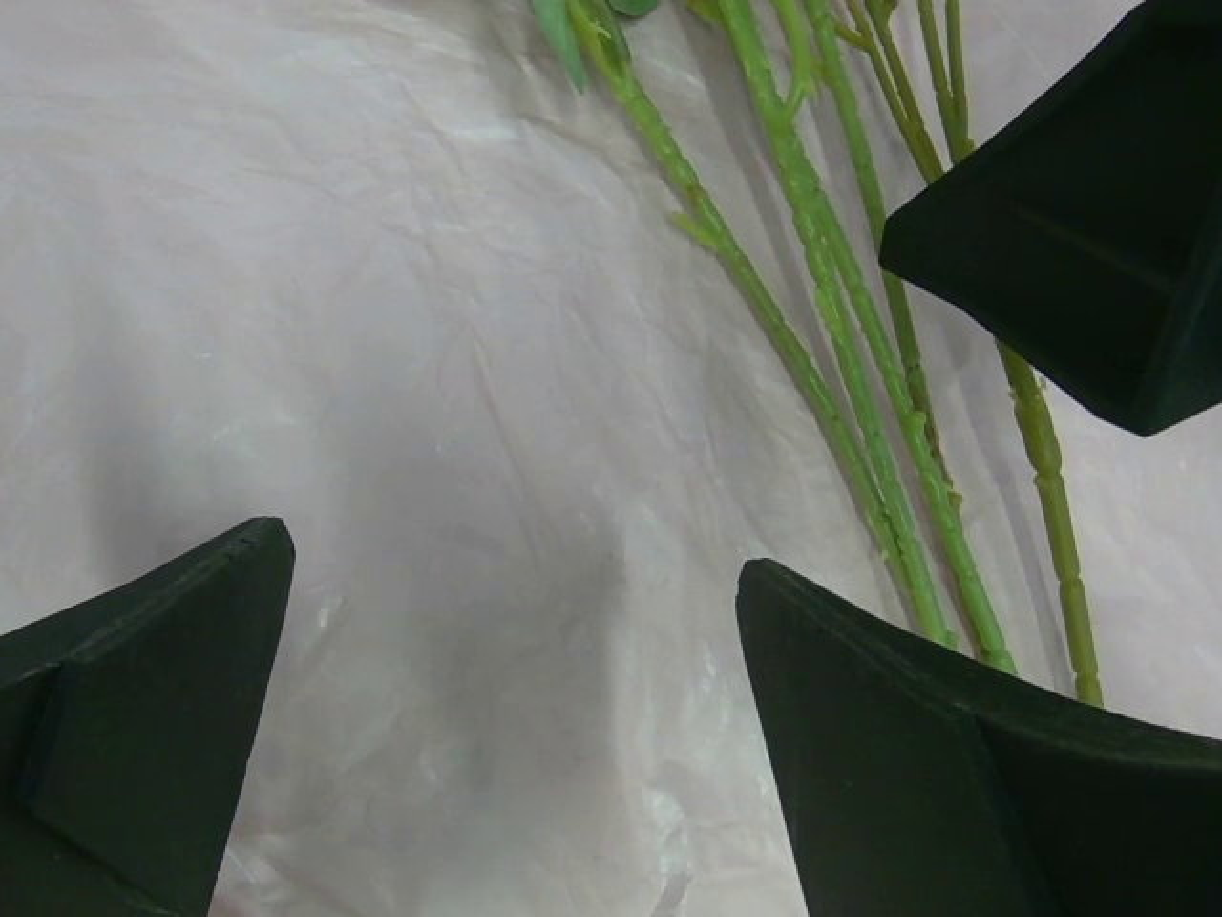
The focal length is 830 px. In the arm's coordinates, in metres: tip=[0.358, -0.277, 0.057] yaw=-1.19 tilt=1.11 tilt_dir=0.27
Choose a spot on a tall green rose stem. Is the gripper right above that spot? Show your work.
Tall green rose stem: pixel (829, 253)
Where the gripper would land: (468, 583)
Gap right in the picture ≈ 0.094 m
Gap up in the picture ≈ 0.089 m
Picture right, in the arm's axes = (cos(yaw), sin(yaw)) = (cos(-1.19), sin(-1.19)) = (0.372, -0.928)
Picture up, in the arm's axes = (-sin(yaw), cos(yaw)) = (0.928, 0.372)
Move = gap right * picture right + gap up * picture up = 0.094 * (0.372, -0.928) + 0.089 * (0.928, 0.372) = (0.118, -0.054) m
New position = tip + move = (0.358, -0.277) + (0.118, -0.054) = (0.476, -0.331) m
Distance to move = sqrt(0.118^2 + (-0.054)^2) = 0.130 m
Lined up (within 0.02 m)? 0.130 >= 0.02, so no
